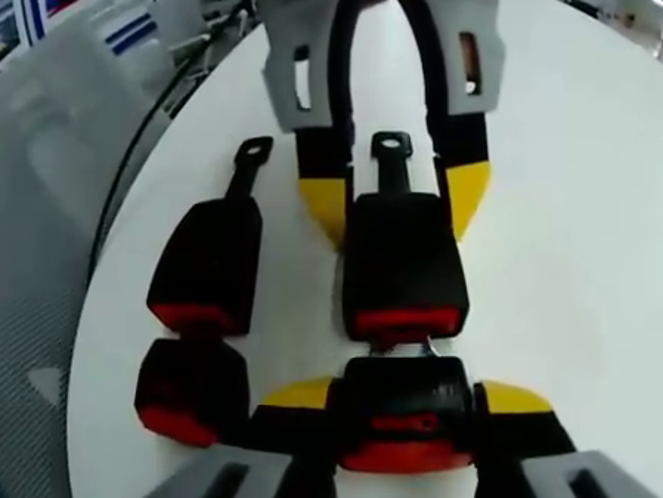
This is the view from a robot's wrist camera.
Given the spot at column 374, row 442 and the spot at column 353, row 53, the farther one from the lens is the spot at column 353, row 53.
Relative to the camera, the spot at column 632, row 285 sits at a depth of 12.4 centimetres.
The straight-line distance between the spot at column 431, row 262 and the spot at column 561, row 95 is 30.5 centimetres.
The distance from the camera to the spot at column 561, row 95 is 25.0 centimetres.
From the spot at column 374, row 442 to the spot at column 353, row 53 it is 39.2 centimetres.
